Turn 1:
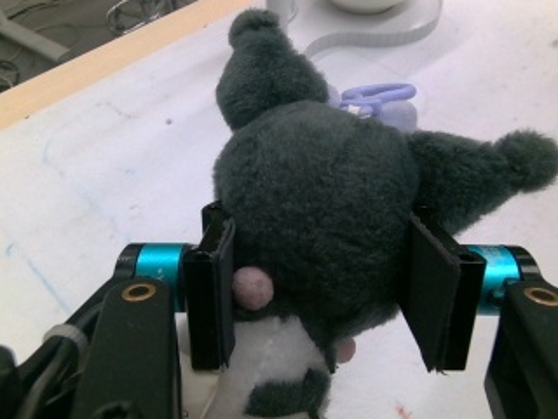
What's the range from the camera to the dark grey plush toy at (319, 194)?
Depth: 3.1 inches.

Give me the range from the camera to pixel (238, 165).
Pixel (238, 165) sits about 3.5 inches away.

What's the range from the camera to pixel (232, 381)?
The camera is 2.9 inches from pixel (232, 381).

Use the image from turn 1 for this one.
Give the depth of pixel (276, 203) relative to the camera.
Close to 3.2 inches.

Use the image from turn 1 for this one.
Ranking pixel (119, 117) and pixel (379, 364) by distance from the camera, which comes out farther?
Probably pixel (119, 117).

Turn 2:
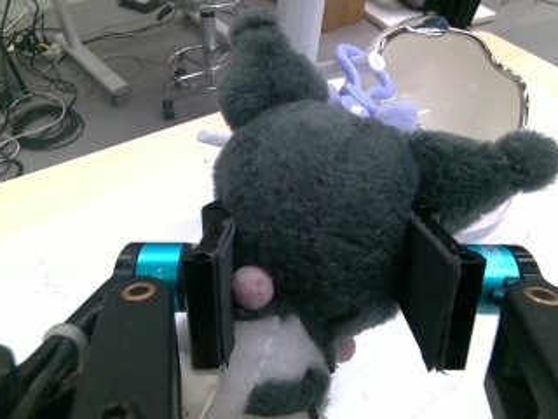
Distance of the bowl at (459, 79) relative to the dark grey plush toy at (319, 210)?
11.3 inches

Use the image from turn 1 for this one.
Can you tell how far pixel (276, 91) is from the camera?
It's about 3.7 inches away.

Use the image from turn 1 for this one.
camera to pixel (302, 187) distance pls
Close to 3.1 inches.

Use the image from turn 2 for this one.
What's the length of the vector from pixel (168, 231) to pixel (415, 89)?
About 9.2 inches.

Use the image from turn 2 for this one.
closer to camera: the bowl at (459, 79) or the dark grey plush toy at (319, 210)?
I'd say the dark grey plush toy.

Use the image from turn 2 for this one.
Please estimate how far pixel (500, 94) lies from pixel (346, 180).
That's roughly 10.8 inches.

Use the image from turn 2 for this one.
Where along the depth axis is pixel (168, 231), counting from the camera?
That's 11.0 inches.

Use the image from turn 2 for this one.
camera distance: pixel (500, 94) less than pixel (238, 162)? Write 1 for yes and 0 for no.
0

